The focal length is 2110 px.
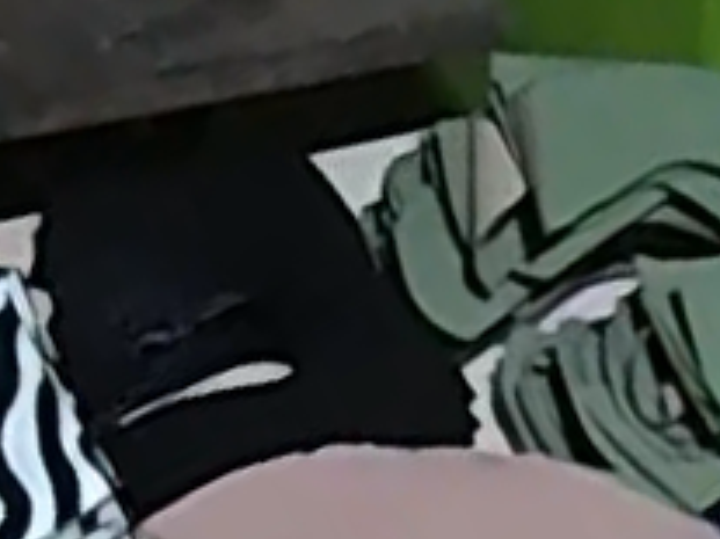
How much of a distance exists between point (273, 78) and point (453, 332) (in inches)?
7.78

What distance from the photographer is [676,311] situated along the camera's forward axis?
2.307 feet

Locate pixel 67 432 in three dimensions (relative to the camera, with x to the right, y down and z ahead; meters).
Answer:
(-0.091, 0.051, 0.655)

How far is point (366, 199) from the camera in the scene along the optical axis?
80.8 centimetres

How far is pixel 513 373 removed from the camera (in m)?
0.75

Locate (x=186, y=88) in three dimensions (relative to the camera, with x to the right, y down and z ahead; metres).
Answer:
(-0.074, -0.077, 0.894)

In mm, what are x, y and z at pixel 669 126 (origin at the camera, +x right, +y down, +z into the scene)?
(114, -53, 777)

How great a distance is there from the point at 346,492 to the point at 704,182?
0.654 ft

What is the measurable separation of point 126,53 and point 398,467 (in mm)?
300

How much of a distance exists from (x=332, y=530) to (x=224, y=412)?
9.2 centimetres

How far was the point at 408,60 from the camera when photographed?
0.93m

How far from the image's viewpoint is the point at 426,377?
747mm

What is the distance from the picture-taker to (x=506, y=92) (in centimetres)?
75.0

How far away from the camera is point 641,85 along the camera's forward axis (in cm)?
78.1

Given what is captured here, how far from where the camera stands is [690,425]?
69.7 cm

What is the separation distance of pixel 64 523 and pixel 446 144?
0.21 m

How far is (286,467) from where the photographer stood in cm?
66.1
